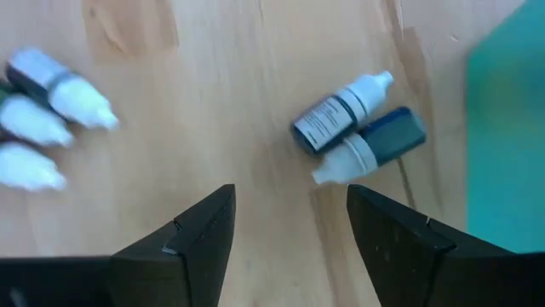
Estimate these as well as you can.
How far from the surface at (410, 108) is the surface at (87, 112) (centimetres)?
The segment joining the surface at (87, 112) and the surface at (410, 108) has a length of 14.4 cm.
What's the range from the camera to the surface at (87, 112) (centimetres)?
From where the picture was taken, the surface at (87, 112) is about 11.7 cm away.
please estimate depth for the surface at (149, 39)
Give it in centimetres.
Seen from the camera, the surface at (149, 39) lies at a depth of 13.2 cm.
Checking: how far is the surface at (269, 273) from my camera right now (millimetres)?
The distance from the camera to the surface at (269, 273) is 127 mm.
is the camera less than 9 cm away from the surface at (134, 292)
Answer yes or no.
Yes
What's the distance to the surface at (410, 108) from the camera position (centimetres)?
The depth of the surface at (410, 108) is 12.8 cm.
